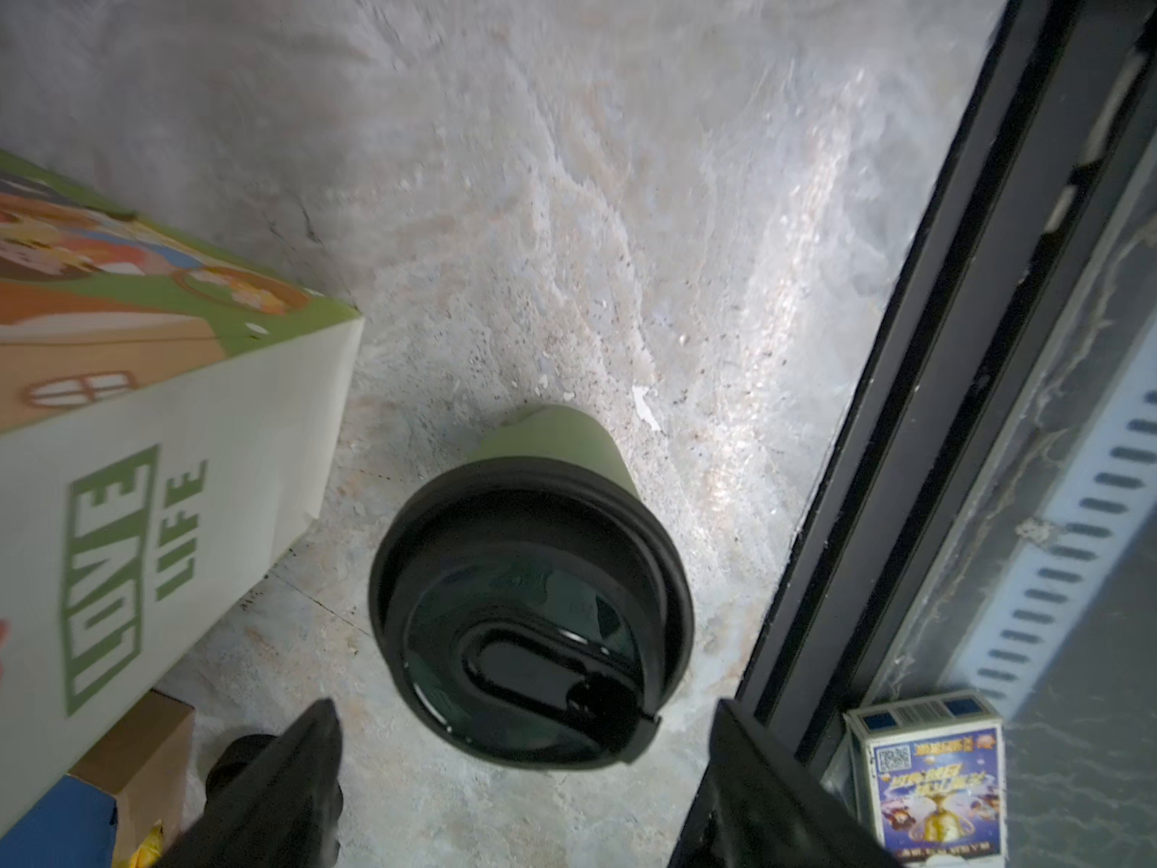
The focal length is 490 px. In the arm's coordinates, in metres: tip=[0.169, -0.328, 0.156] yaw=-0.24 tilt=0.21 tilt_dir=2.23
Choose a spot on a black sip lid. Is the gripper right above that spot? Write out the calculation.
Black sip lid: at (530, 624)
Where the gripper would land: (534, 642)
Offset right in the image: about -0.001 m
Offset up in the image: about 0.004 m
Image right, in the arm's axes = (cos(yaw), sin(yaw)) = (cos(-0.24), sin(-0.24)) = (0.971, -0.238)
Image up, in the arm's axes = (-sin(yaw), cos(yaw)) = (0.238, 0.971)
Move = offset right * image right + offset up * image up = -0.001 * (0.971, -0.238) + 0.004 * (0.238, 0.971) = (0.000, 0.004) m
New position = tip + move = (0.169, -0.328) + (0.000, 0.004) = (0.169, -0.324) m
Distance to move = sqrt(0.000^2 + 0.004^2) = 0.004 m
Lined up (within 0.02 m)? 0.004 < 0.02, so yes
